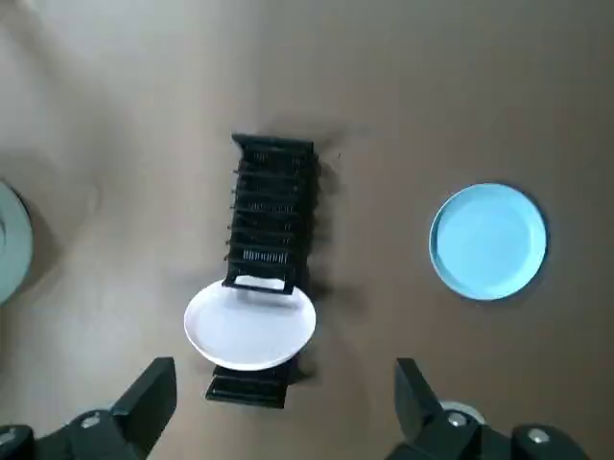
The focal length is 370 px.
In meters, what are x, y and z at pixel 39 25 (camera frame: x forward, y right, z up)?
(0.608, -0.441, 0.340)

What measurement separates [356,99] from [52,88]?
1.654 ft

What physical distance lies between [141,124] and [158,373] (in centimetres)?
58.3

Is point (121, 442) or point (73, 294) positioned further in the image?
point (73, 294)

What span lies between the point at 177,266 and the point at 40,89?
1.221 feet

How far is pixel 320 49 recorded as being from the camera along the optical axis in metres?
0.597

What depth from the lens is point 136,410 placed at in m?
0.107

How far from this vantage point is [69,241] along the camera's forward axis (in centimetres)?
62.5

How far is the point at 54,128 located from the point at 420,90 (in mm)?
609

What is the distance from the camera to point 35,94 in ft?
2.014

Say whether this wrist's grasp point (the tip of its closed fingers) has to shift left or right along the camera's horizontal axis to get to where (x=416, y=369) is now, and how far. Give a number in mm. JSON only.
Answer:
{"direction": "right", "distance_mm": 45}

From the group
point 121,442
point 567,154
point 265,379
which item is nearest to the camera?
point 121,442

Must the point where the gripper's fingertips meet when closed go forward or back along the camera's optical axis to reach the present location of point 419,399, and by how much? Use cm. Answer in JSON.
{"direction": "back", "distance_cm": 4.8}

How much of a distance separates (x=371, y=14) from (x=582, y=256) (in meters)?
0.520

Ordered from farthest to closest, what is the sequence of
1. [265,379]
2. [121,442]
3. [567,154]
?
[567,154] → [265,379] → [121,442]

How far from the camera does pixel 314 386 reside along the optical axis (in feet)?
2.049

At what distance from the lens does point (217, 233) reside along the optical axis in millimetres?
617

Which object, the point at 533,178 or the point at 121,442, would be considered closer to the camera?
the point at 121,442

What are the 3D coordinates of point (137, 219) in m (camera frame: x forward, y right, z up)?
(0.620, -0.286, 0.020)

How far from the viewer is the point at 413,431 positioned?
0.356 feet

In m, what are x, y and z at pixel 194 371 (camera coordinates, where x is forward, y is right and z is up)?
(0.630, -0.194, -0.238)

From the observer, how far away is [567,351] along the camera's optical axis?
60.9 cm

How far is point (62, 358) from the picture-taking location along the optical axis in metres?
0.635

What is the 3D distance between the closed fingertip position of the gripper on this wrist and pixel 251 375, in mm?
441

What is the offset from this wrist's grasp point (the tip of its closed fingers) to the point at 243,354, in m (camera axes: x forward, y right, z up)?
(0.323, -0.075, -0.104)

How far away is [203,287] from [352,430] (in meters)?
0.350

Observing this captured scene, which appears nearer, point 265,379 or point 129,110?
point 265,379
